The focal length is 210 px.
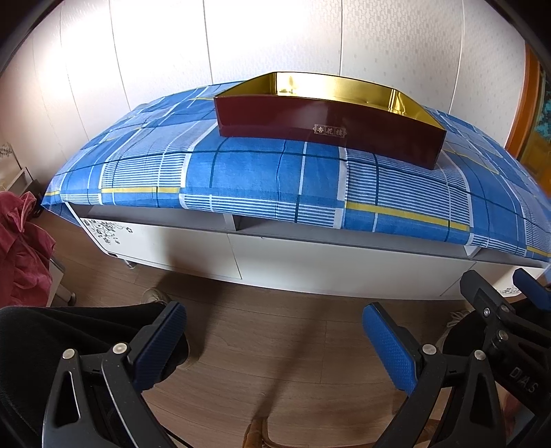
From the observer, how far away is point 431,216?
0.187 m

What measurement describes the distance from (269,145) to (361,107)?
0.357 feet

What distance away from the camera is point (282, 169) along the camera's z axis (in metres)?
0.205

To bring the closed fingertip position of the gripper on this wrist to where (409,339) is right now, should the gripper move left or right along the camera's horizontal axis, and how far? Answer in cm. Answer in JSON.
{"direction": "right", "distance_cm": 5.6}

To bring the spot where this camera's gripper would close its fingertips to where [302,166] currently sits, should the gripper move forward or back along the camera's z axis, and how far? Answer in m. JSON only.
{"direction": "forward", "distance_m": 0.072}

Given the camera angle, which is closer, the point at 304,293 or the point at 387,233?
the point at 387,233

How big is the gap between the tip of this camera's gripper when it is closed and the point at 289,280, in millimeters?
298

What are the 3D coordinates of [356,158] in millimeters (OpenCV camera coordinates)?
(88, -84, 200)

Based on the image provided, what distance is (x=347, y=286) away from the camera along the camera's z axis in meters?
0.413

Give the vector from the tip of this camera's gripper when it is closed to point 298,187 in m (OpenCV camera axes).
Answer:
(0.025, -0.085, 0.073)

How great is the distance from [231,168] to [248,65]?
571mm

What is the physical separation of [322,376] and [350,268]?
0.890 ft

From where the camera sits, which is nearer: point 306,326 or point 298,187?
point 298,187

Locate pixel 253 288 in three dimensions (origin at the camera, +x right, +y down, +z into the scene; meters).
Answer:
(-0.053, 0.133, 0.560)

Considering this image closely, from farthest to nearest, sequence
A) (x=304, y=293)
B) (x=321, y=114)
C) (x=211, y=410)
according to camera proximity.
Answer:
(x=304, y=293)
(x=211, y=410)
(x=321, y=114)

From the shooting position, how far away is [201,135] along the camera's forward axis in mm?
249

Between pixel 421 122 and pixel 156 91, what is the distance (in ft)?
2.845

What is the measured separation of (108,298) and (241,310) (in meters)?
0.460

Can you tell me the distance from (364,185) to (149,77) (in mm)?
868

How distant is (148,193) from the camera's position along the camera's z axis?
0.234 m

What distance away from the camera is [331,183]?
7.78 inches

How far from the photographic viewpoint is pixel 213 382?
404 mm

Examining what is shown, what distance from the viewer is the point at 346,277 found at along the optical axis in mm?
388

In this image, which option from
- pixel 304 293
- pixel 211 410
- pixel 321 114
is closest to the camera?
pixel 321 114

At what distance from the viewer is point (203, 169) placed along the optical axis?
0.218m

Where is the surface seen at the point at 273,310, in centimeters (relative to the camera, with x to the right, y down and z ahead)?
(0.1, 18.1, 52.0)

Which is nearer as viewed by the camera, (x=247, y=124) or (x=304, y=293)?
(x=247, y=124)
